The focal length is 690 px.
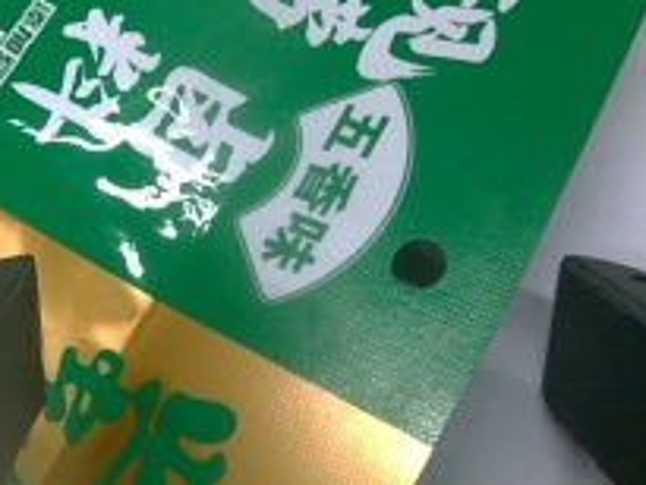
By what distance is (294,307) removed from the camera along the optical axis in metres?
0.106

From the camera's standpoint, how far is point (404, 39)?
12.1 cm

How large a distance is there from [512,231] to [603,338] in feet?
0.084

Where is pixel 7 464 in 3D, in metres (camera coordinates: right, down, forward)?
(-0.038, 0.027, 0.079)

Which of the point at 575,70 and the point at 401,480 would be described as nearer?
the point at 401,480

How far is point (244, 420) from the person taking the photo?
100 millimetres

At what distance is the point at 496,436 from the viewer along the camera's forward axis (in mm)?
105

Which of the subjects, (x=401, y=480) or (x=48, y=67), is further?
(x=48, y=67)

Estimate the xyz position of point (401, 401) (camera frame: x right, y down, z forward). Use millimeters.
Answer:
(11, 22, 96)

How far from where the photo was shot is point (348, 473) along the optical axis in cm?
9.3

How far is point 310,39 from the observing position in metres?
0.125

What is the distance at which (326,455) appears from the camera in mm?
95

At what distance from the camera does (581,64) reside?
113 mm

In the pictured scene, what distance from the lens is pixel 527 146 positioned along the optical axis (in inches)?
4.28

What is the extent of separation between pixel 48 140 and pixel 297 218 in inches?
2.04

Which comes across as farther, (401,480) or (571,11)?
(571,11)

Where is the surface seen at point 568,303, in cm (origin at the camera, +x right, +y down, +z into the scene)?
(2.9, 0.7, 8.7)

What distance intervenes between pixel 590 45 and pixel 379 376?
6.2 centimetres
